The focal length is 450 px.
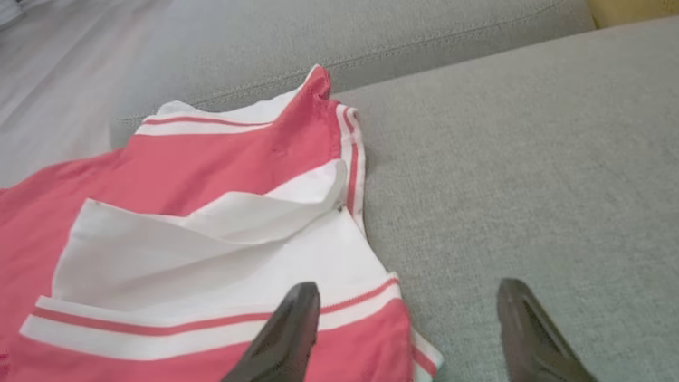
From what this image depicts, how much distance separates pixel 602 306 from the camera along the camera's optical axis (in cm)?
14.4

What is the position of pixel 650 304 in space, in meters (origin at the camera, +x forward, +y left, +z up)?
(0.139, -0.108, -0.039)

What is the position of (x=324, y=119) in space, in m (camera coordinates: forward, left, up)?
(0.267, 0.008, 0.040)

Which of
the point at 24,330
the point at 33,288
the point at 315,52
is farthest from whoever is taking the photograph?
the point at 315,52

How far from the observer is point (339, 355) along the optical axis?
14.3 centimetres

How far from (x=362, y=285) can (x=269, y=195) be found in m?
0.074

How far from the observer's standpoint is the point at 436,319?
15.8 centimetres

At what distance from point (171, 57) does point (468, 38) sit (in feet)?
1.076

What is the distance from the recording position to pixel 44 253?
10.34 inches

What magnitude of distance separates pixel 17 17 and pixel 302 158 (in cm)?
337.8

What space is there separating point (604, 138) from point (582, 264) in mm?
85

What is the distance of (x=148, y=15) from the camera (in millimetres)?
2178

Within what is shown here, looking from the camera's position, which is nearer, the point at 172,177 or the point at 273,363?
the point at 273,363

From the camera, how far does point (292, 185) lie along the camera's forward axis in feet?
0.728

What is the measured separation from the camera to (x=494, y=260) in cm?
17.2

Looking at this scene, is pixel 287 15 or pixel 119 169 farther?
pixel 287 15

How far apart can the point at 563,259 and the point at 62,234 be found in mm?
268

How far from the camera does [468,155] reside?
0.755 ft

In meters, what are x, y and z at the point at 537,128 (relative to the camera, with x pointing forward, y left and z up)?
(0.234, -0.106, 0.034)

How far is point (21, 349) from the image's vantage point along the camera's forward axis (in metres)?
0.190

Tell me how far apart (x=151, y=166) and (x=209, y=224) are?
126mm

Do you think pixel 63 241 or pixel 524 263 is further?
pixel 63 241

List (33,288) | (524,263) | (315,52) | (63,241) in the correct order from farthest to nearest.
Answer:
(315,52), (63,241), (33,288), (524,263)
